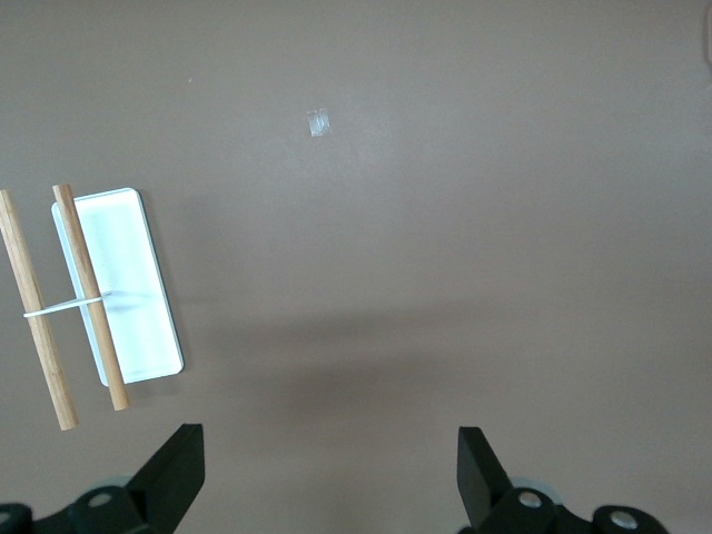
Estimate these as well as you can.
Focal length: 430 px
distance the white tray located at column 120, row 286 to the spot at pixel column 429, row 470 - 46.9 cm.
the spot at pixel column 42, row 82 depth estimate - 50.7 cm.
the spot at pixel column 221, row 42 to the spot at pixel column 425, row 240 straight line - 34.0 cm.
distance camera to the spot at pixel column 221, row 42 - 50.6 cm.
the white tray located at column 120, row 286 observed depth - 53.5 cm.
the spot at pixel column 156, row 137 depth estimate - 51.8 cm.
